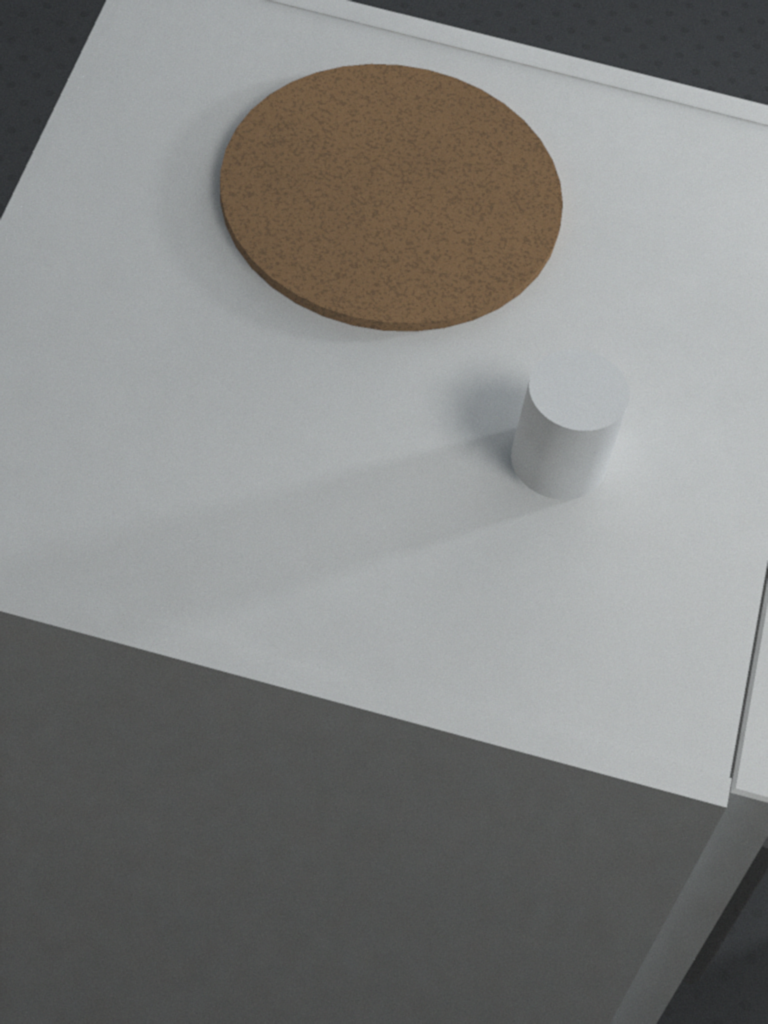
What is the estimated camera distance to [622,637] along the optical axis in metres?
0.541

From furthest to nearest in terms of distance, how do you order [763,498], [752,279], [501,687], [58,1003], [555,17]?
[555,17] → [58,1003] → [752,279] → [763,498] → [501,687]

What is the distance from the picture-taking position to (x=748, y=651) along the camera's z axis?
54.2 centimetres

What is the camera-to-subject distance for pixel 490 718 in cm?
52.4

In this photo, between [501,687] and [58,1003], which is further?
[58,1003]

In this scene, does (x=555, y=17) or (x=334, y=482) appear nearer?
(x=334, y=482)

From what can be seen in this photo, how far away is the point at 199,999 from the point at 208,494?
242 millimetres

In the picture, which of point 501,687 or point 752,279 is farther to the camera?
point 752,279

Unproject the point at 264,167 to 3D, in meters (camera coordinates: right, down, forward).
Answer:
(-0.035, -0.102, 0.614)

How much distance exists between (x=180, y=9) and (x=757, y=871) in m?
0.354

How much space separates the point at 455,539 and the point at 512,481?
0.025 meters

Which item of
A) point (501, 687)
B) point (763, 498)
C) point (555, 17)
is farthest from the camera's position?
point (555, 17)

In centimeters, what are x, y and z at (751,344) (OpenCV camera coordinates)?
(10.6, -4.8, 60.0)

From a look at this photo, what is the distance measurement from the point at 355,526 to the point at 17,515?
3.51 inches

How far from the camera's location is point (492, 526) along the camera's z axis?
556mm

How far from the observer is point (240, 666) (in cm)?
52.5

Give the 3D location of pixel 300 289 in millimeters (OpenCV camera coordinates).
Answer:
(-24, -63, 590)

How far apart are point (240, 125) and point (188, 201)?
0.031m

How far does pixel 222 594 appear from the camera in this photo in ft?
1.761

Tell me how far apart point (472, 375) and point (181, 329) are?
0.083 meters

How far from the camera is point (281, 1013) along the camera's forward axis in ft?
2.334

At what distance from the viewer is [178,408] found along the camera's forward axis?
56.8 cm

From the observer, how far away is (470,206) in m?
0.613
